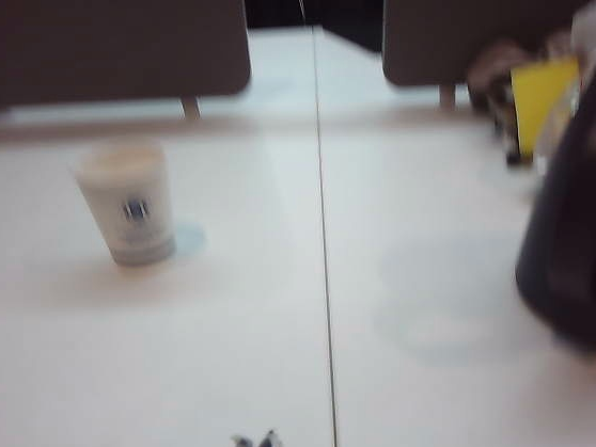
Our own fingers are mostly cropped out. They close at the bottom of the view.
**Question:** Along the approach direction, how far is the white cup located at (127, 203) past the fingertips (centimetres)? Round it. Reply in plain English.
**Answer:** The approach-axis offset between the TCP and the white cup located at (127, 203) is 27 centimetres.

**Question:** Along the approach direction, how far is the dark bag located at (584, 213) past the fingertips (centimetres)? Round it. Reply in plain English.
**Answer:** The approach-axis offset between the TCP and the dark bag located at (584, 213) is 18 centimetres.

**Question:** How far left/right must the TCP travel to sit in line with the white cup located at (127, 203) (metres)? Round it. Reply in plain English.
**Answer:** The sideways correction needed to align the end effector with the white cup located at (127, 203) is 0.13 metres to the left.

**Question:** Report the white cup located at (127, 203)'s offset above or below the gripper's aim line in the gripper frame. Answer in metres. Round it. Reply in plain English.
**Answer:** In gripper coordinates, the vertical correction needed to align with the white cup located at (127, 203) is 0.08 metres down.

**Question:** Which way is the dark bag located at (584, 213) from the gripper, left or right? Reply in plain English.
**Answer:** The dark bag located at (584, 213) lies to the gripper's right.

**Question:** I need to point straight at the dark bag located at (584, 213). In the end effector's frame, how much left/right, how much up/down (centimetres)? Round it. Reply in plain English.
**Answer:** The alignment correction needed for the dark bag located at (584, 213) in the gripper's frame is 16 centimetres to the right and 4 centimetres down.

